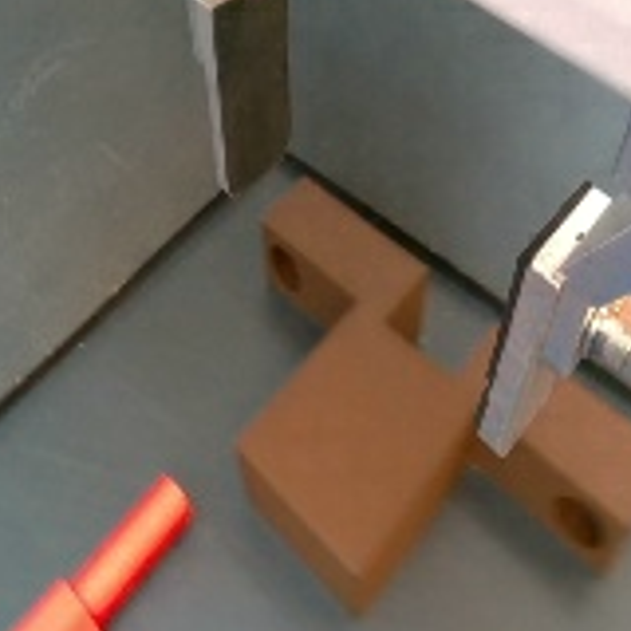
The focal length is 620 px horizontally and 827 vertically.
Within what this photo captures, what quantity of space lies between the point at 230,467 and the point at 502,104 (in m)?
0.174

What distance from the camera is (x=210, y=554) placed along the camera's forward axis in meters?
0.233

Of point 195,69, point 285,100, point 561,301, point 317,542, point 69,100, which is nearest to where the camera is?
point 561,301

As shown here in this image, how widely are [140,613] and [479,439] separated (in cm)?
13.7

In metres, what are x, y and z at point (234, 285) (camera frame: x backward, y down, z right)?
(-0.307, -0.010, -0.040)

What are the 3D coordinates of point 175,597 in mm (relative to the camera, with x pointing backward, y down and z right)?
(-224, 79, -52)

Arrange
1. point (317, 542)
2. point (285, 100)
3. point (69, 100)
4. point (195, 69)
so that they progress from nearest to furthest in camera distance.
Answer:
point (285, 100), point (317, 542), point (69, 100), point (195, 69)

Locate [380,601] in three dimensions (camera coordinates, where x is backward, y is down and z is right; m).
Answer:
(-0.220, 0.079, 0.024)

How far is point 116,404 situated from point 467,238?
0.172 meters

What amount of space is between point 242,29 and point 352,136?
175 mm

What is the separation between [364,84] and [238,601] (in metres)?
0.204

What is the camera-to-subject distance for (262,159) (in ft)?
0.583

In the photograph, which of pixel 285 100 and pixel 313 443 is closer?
pixel 285 100

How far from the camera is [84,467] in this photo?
256 millimetres

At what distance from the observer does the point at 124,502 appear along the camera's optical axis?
24.7 centimetres

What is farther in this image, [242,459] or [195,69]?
[195,69]

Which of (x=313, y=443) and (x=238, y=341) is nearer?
(x=313, y=443)

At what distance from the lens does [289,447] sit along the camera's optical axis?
0.221 m

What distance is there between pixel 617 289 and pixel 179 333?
21.9cm

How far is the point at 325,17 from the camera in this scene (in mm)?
339

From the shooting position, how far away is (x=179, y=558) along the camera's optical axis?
0.233 metres

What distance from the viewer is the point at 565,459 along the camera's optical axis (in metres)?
0.213

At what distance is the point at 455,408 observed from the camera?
0.742 feet
